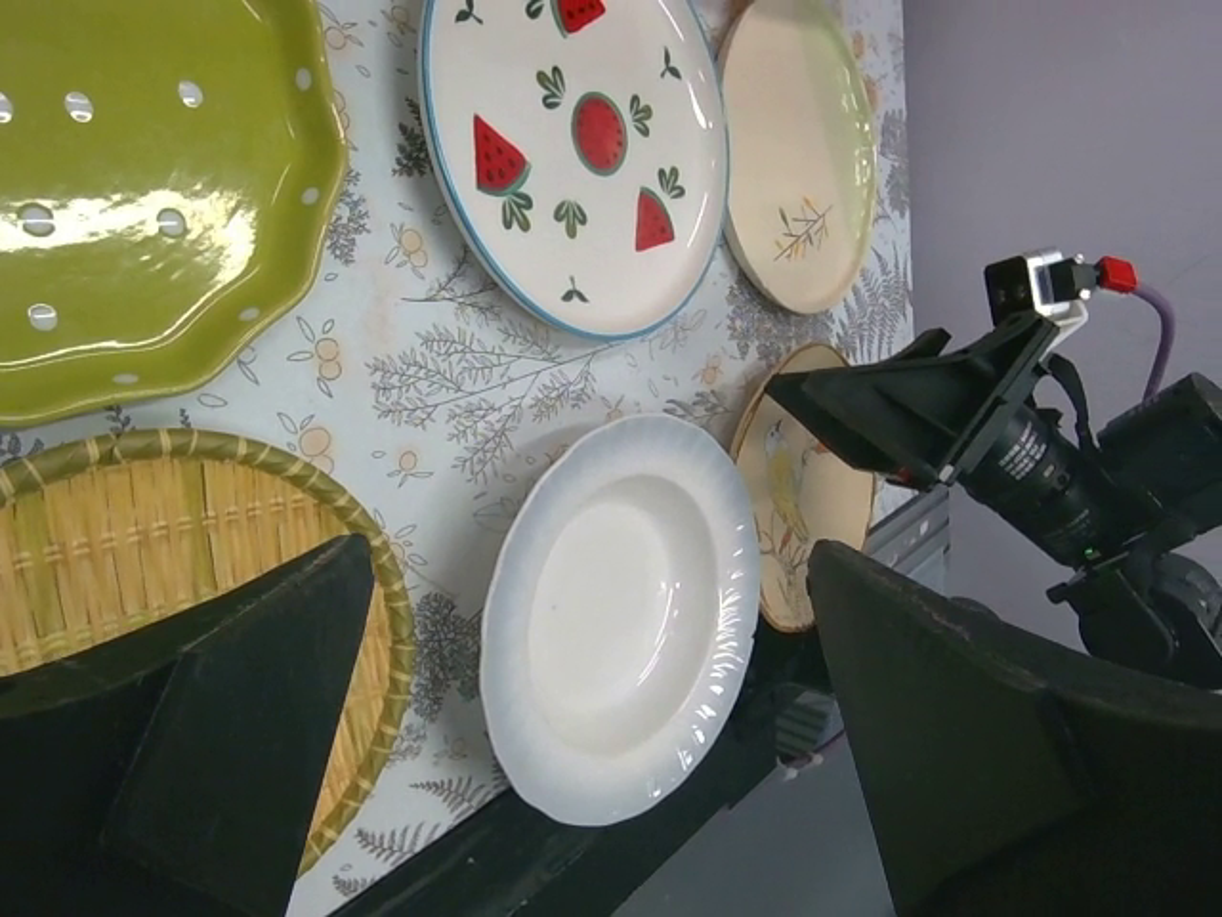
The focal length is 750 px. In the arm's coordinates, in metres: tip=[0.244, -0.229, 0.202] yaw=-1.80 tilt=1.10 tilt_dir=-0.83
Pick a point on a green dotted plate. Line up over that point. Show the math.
Green dotted plate: pixel (176, 153)
Where the gripper would land: (246, 501)
Offset right in the picture ~ -0.019 m
Offset up in the picture ~ 0.116 m
Picture right, in the arm's axes = (cos(yaw), sin(yaw)) = (cos(-1.80), sin(-1.80)) = (-0.227, -0.974)
Picture up, in the arm's axes = (-sin(yaw), cos(yaw)) = (0.974, -0.227)
Move = offset right * picture right + offset up * picture up = -0.019 * (-0.227, -0.974) + 0.116 * (0.974, -0.227) = (0.117, -0.008) m
New position = tip + move = (0.244, -0.229) + (0.117, -0.008) = (0.361, -0.237) m
Distance to move = sqrt(0.117**2 + (-0.008)**2) = 0.117 m
Already lined up (within 0.02 m)? 0.117 >= 0.02, so no
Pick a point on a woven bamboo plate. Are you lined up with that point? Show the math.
Woven bamboo plate: pixel (134, 526)
Where the gripper would land: (246, 501)
Offset right in the picture ~ -0.034 m
Offset up in the picture ~ -0.006 m
Picture right, in the arm's axes = (cos(yaw), sin(yaw)) = (cos(-1.80), sin(-1.80)) = (-0.227, -0.974)
Picture up, in the arm's axes = (-sin(yaw), cos(yaw)) = (0.974, -0.227)
Move = offset right * picture right + offset up * picture up = -0.034 * (-0.227, -0.974) + (-0.006) * (0.974, -0.227) = (0.002, 0.034) m
New position = tip + move = (0.244, -0.229) + (0.002, 0.034) = (0.246, -0.195) m
Distance to move = sqrt(0.002**2 + 0.034**2) = 0.034 m
Lined up (within 0.02 m)? 0.034 >= 0.02, so no
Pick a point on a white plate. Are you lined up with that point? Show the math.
White plate: pixel (621, 612)
Where the gripper would land: (246, 501)
Offset right in the picture ~ 0.206 m
Offset up in the picture ~ -0.076 m
Picture right, in the arm's axes = (cos(yaw), sin(yaw)) = (cos(-1.80), sin(-1.80)) = (-0.227, -0.974)
Picture up, in the arm's axes = (-sin(yaw), cos(yaw)) = (0.974, -0.227)
Move = offset right * picture right + offset up * picture up = 0.206 * (-0.227, -0.974) + (-0.076) * (0.974, -0.227) = (-0.121, -0.183) m
New position = tip + move = (0.244, -0.229) + (-0.121, -0.183) = (0.123, -0.412) m
Distance to move = sqrt((-0.121)**2 + (-0.183)**2) = 0.219 m
Lined up (within 0.02 m)? 0.219 >= 0.02, so no
